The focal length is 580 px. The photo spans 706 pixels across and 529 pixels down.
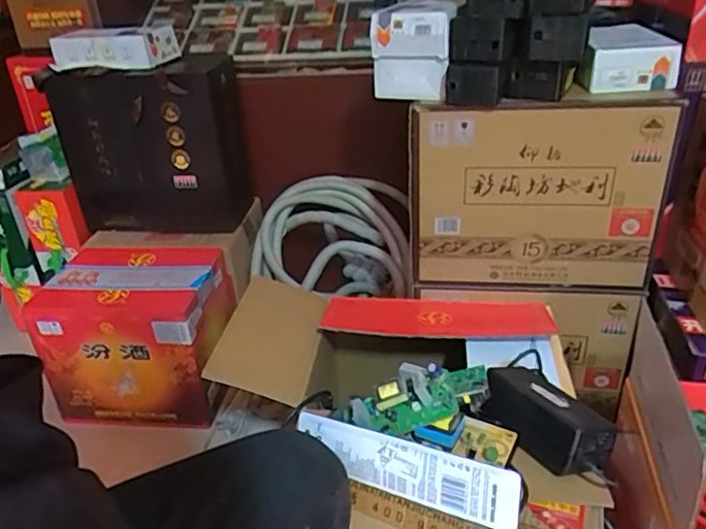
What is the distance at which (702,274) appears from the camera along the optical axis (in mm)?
863

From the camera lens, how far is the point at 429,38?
2.631ft

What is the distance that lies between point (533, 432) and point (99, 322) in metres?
0.782

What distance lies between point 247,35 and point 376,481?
102.0 cm

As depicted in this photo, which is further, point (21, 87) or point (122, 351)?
point (21, 87)

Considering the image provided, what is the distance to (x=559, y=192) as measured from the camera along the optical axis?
901 millimetres

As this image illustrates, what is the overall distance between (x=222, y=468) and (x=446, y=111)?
0.584m

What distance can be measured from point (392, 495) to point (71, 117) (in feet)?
3.293

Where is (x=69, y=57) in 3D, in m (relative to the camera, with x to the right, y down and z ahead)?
(-0.564, -0.413, 1.132)

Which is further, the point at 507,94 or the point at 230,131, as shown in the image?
the point at 230,131

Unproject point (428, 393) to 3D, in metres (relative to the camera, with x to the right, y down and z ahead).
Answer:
(0.079, 0.135, 0.613)

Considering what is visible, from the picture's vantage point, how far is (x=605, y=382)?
3.525 feet

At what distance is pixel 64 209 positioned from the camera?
4.150ft

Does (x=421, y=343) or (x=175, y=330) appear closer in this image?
(x=421, y=343)

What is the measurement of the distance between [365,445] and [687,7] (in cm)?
83.8

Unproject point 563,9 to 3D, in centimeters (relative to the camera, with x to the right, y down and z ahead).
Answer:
(27.8, -33.7, 76.6)

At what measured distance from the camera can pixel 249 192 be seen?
4.252 feet

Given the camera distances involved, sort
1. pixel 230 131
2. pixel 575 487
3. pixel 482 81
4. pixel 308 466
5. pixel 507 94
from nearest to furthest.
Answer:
pixel 308 466, pixel 575 487, pixel 482 81, pixel 507 94, pixel 230 131

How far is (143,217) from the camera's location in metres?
1.253

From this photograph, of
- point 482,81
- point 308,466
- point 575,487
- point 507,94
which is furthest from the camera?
point 507,94

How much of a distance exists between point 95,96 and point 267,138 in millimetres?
378

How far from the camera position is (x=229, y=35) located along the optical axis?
126.9 centimetres

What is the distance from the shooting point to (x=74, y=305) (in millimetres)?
1085
